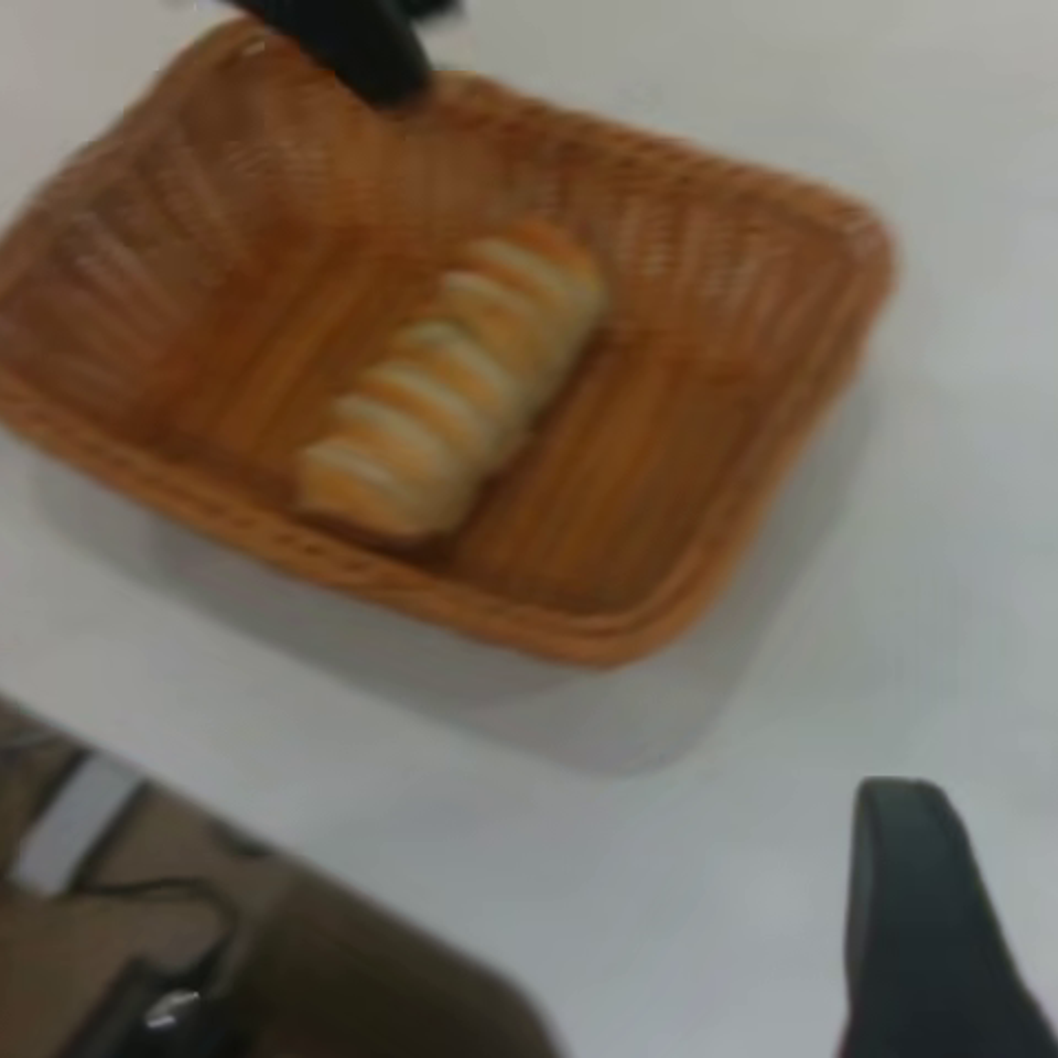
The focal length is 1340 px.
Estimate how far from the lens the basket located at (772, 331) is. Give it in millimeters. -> 502 millimeters
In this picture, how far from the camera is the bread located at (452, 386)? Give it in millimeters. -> 471 millimeters
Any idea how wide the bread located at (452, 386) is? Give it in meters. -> 0.060 meters
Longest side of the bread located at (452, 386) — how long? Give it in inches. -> 5.3 inches
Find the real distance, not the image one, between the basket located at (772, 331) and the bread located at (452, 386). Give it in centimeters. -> 12.3 centimeters
